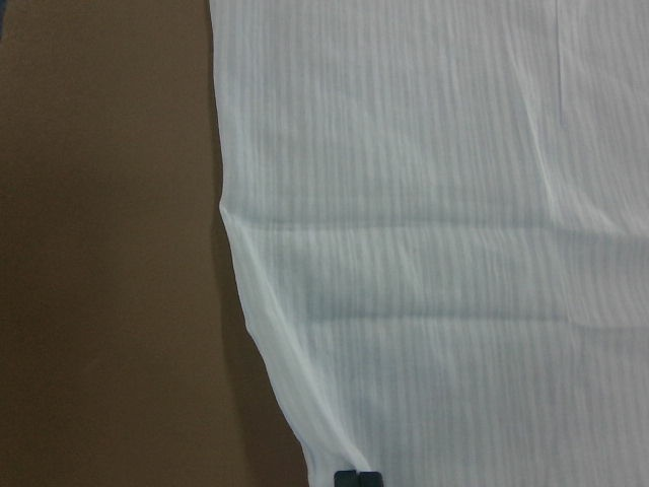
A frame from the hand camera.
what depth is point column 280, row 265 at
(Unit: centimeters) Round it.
Maybe 21 centimeters.
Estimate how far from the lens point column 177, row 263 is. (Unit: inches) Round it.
It's about 8 inches away.
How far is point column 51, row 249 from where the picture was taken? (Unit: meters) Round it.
Point column 51, row 249 sits about 0.20 meters away.
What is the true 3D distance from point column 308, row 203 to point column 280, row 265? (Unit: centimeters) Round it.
Somewhere around 3 centimeters.
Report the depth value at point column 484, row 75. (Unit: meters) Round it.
Somewhere near 0.23 meters.
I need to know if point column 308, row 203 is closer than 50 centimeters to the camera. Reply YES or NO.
YES
